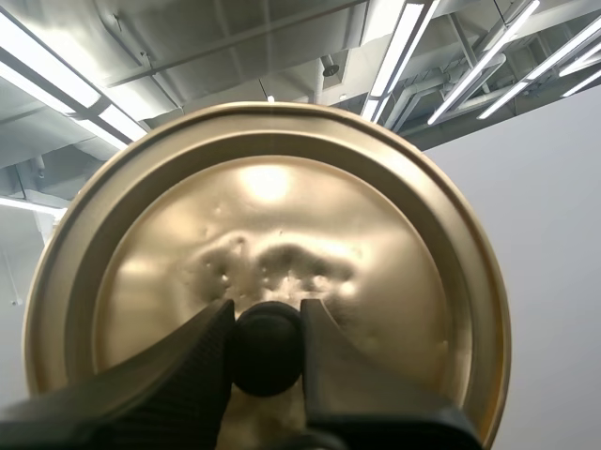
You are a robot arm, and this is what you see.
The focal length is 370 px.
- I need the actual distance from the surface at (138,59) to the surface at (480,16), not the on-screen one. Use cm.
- about 268.7 centimeters
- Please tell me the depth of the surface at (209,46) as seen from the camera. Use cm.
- about 223.5 centimeters
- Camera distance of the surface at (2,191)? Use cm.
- about 309.4 centimeters
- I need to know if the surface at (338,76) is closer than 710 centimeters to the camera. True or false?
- true
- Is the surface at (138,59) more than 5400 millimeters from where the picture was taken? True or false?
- false
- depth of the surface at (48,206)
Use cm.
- about 323.5 centimeters
